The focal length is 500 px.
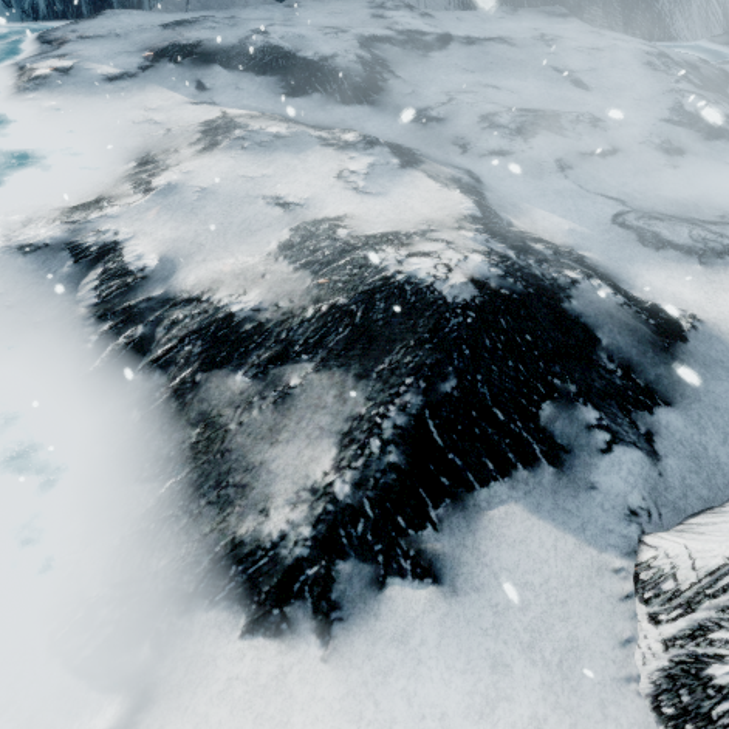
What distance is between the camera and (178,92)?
9166 millimetres

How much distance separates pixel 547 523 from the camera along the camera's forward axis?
10.5 feet

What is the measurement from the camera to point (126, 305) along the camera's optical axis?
4687mm

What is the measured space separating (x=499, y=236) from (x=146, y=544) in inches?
168

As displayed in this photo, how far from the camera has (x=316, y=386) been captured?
3.75 meters

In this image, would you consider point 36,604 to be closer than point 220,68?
Yes

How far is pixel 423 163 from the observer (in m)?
6.96

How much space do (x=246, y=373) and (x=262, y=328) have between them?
0.45 metres

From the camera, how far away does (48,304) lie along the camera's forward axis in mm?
4852

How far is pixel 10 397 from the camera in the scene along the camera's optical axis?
166 inches

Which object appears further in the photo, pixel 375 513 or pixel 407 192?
pixel 407 192

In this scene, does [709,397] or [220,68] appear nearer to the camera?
[709,397]

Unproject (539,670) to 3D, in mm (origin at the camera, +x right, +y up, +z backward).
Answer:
(980, -1716, -2671)

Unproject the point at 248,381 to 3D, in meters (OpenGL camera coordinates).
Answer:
(-0.90, -0.14, -3.93)

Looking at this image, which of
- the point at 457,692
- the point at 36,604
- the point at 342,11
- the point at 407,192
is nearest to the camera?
the point at 457,692

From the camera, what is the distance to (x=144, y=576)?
3099 mm

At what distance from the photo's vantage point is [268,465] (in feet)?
11.2

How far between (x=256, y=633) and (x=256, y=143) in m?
6.22

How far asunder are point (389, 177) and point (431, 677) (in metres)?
5.43

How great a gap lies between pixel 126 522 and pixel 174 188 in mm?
4279

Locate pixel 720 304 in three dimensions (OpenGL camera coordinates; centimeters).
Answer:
(385, 64, -521)

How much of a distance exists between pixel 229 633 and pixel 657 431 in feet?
10.9

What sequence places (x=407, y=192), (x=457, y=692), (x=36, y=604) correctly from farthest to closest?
(x=407, y=192) → (x=36, y=604) → (x=457, y=692)
